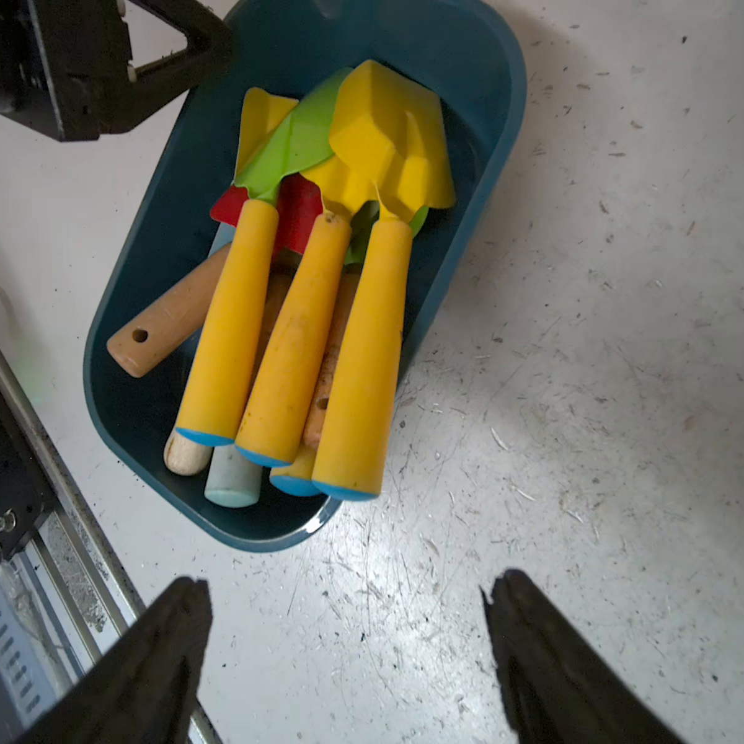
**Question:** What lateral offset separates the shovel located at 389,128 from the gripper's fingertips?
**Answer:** 2.0 centimeters to the right

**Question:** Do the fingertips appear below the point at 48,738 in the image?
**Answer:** no

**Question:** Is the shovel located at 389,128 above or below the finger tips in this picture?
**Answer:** above

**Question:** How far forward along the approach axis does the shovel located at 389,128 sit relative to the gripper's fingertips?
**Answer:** 14.5 centimeters

